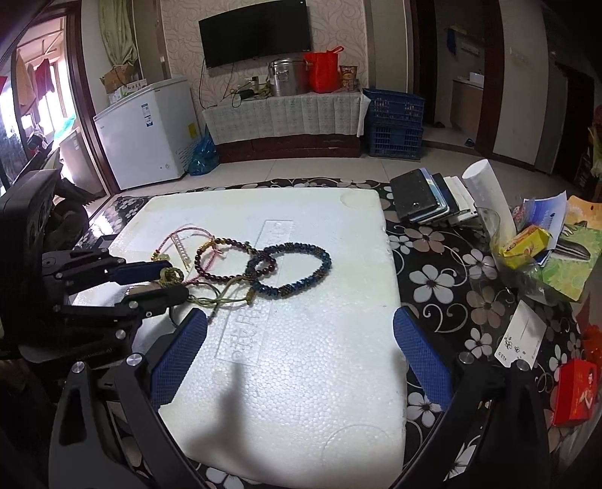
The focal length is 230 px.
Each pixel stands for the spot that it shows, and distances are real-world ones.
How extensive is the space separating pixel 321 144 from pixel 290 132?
241mm

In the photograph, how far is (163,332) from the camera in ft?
0.49

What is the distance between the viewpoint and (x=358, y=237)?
208mm

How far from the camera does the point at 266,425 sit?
10.3 centimetres

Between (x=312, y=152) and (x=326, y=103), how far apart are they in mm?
392

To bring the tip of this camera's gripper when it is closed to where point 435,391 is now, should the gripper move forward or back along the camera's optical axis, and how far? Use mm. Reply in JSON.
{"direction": "back", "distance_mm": 69}

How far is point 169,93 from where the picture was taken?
1291mm

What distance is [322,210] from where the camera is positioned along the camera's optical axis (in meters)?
0.24

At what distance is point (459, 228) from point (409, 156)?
59.00 inches

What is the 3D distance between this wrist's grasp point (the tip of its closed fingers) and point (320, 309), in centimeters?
3.4

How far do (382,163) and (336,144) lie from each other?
36.3 centimetres

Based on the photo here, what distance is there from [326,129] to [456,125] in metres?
2.19

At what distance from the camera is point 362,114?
4.355 feet

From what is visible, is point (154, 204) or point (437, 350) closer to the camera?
point (437, 350)

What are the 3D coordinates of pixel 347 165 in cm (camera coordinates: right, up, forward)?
(34.4, 56.4, 151.1)

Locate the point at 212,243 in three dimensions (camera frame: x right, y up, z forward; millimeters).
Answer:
(-80, 4, 207)

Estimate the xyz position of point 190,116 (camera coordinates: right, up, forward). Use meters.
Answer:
(-0.936, 1.152, 1.648)

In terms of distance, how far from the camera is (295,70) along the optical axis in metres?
1.25

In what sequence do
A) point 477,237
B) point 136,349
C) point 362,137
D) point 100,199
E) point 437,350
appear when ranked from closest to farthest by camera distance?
point 437,350
point 136,349
point 477,237
point 362,137
point 100,199

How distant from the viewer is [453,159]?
1608mm

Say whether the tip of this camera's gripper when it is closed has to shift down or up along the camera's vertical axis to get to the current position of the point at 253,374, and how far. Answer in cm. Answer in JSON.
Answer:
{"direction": "down", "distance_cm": 4.3}

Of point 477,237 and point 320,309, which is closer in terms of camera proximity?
point 320,309

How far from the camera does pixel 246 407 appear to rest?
0.366ft

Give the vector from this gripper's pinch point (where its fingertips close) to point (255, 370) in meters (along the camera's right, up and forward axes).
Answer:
(-0.027, -0.041, 0.000)

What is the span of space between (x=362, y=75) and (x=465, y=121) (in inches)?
65.19

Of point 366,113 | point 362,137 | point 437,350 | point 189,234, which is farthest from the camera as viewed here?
point 362,137

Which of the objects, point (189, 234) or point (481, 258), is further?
point (481, 258)
